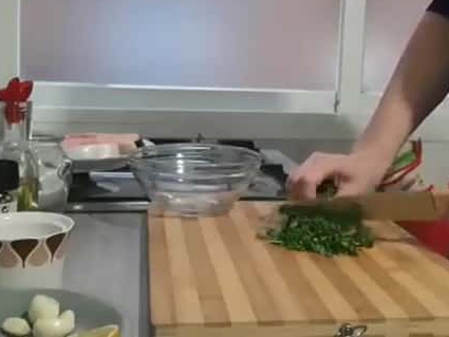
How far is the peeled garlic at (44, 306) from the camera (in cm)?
59.3
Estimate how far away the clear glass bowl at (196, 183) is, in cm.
98.2
